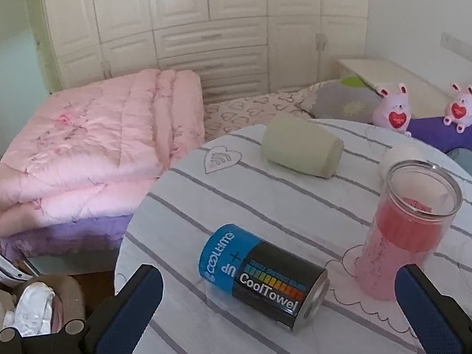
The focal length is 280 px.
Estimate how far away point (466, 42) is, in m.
1.036
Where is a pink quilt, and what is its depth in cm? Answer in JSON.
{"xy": [96, 146], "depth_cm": 79.4}
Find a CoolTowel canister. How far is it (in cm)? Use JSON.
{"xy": [279, 283], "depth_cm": 22.1}
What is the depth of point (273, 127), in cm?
39.4
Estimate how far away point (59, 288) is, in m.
0.531
